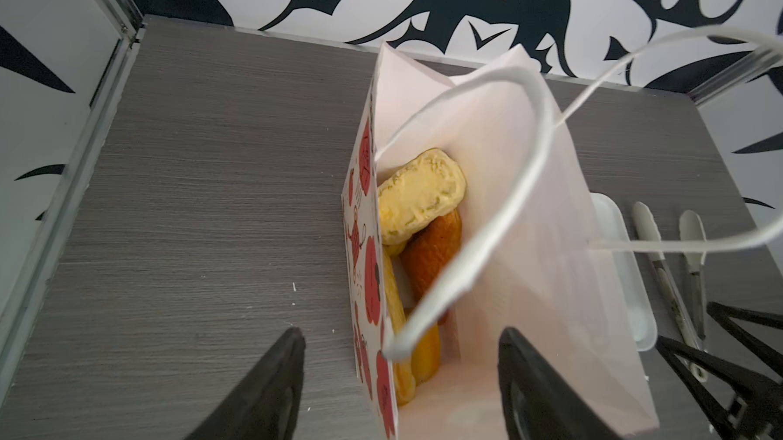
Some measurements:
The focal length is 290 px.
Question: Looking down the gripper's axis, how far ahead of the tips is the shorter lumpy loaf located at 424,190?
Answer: The shorter lumpy loaf located at 424,190 is 19.6cm ahead.

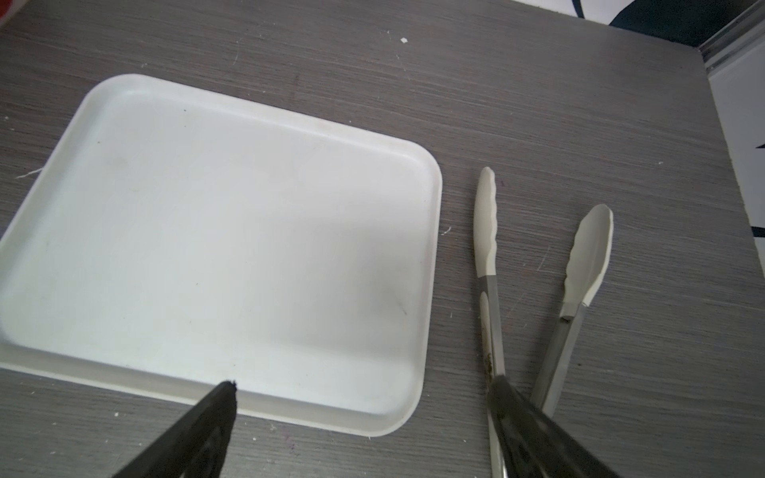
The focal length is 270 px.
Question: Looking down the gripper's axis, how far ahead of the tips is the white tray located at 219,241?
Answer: The white tray located at 219,241 is 12.9cm ahead.

